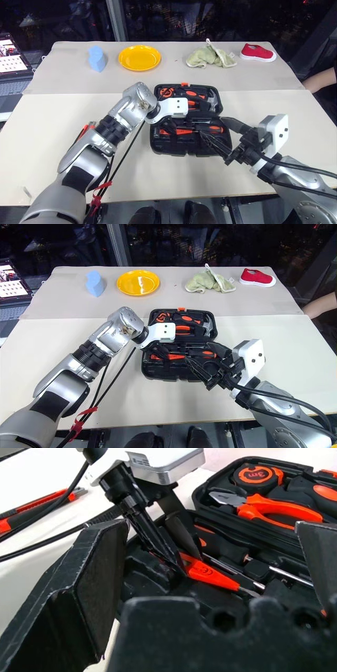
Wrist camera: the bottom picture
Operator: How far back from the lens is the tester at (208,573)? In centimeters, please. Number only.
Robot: 23.7
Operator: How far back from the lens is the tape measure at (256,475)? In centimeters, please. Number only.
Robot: 34.1
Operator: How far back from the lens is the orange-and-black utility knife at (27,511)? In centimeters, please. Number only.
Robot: 37.2
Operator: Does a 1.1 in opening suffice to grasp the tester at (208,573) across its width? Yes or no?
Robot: Yes
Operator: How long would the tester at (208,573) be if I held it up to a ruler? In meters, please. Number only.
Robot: 0.052
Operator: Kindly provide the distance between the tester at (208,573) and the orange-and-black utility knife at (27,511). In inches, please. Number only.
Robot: 11.2
